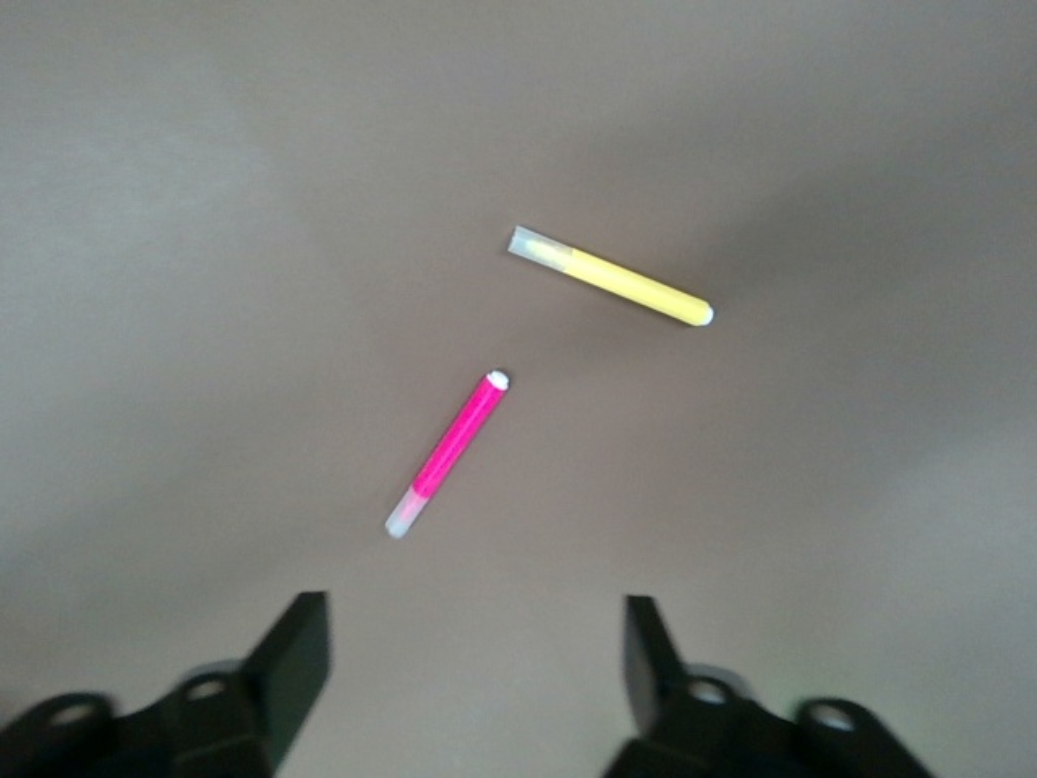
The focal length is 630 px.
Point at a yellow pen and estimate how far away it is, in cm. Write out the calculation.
Position in the image: (527, 243)
Endpoints: (513, 238), (711, 318)
Size in pixels = sqrt((711 - 513)^2 + (318 - 238)^2) = 214 px
True size ≈ 13.1 cm
Depth = focal length * true size / size in pixels = 630 * 13.1 / 214 = 38.6 cm
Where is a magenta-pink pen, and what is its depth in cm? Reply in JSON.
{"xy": [495, 381], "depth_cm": 39.5}
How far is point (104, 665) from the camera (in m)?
0.457
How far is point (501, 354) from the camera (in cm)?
39.4
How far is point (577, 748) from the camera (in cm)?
53.8
